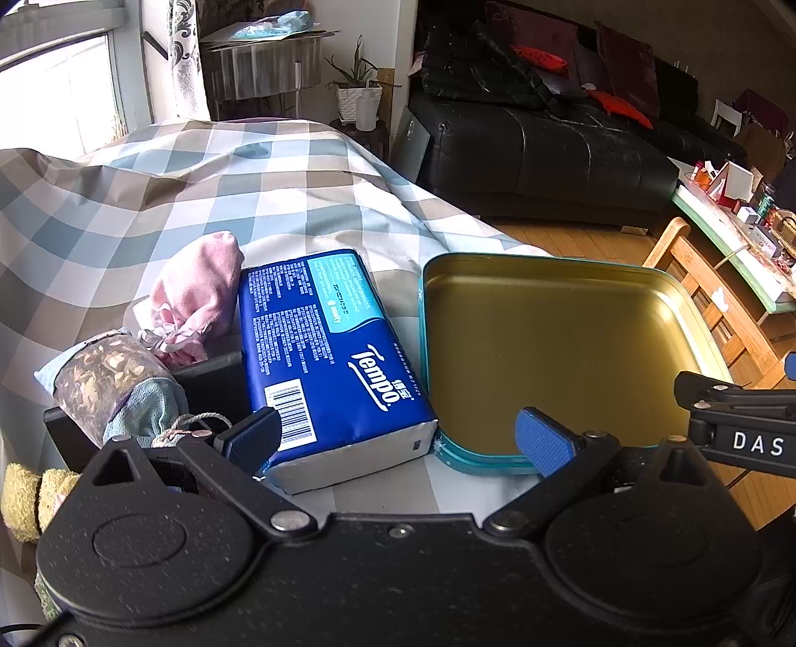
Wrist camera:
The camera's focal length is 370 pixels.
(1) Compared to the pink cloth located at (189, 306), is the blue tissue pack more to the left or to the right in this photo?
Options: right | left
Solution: right
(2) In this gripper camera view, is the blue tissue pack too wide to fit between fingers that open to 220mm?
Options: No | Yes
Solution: No
